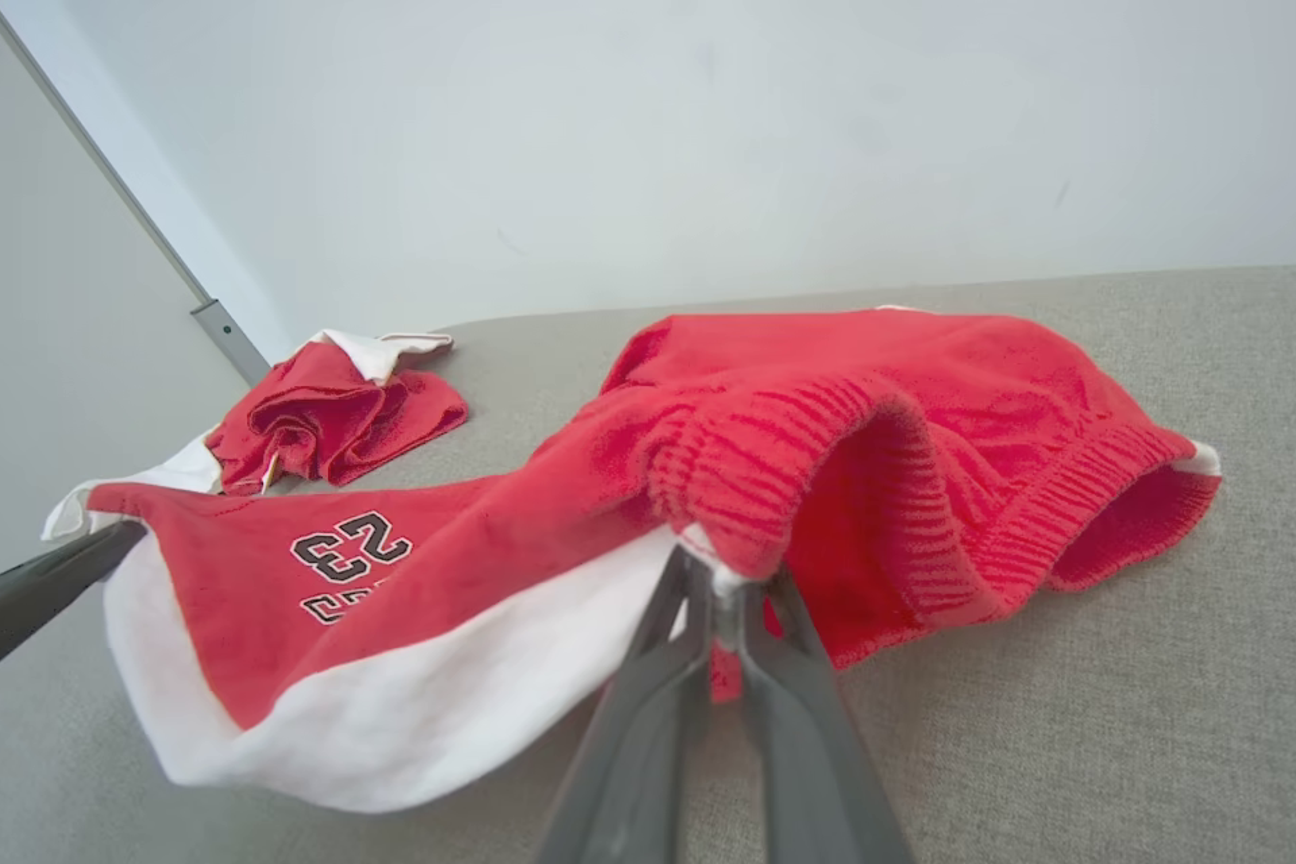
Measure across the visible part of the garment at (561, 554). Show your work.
Actual span: about 27.7 cm
Endpoints: (126, 683), (1120, 390)
Span in the image = sqrt((1120 - 126)^2 + (683 - 390)^2) = 1036 px
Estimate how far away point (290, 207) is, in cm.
83.4
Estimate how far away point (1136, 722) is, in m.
0.159
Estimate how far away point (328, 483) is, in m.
0.375
